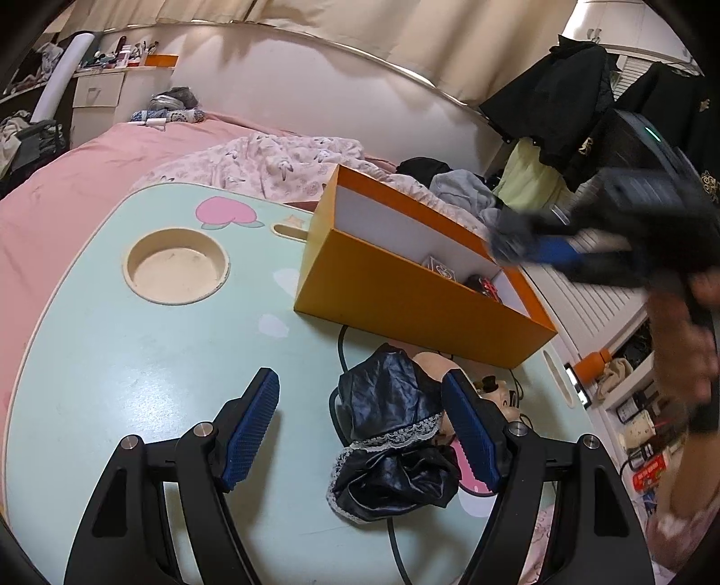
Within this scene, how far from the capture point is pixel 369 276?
16.4 cm

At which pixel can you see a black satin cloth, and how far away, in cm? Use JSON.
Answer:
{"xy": [387, 427], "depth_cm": 10.4}

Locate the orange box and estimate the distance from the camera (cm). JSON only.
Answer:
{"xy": [405, 297], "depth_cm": 17.6}

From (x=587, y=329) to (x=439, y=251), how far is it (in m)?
0.760

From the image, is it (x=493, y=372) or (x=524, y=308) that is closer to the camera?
(x=493, y=372)

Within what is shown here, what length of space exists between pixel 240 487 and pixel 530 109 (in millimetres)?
1369

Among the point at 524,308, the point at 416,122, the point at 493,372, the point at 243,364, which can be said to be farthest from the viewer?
the point at 416,122

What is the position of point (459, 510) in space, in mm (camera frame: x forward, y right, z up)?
(127, 63, -130)

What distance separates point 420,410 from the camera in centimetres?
10.9

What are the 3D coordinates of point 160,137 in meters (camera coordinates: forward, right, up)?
(0.741, -0.782, 0.650)

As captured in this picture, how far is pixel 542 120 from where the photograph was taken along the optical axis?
2.307 feet

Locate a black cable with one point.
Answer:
(340, 351)

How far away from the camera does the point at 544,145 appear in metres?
0.713

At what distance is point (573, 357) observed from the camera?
0.691m

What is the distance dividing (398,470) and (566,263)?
16.1 centimetres

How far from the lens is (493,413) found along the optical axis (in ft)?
0.266

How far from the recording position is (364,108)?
1137 mm

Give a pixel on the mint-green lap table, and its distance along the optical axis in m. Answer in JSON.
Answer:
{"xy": [135, 360], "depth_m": 0.105}

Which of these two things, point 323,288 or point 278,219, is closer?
point 323,288

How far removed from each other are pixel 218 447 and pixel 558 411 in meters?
0.359

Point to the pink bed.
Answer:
[90,171]

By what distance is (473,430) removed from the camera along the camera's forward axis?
0.081 meters
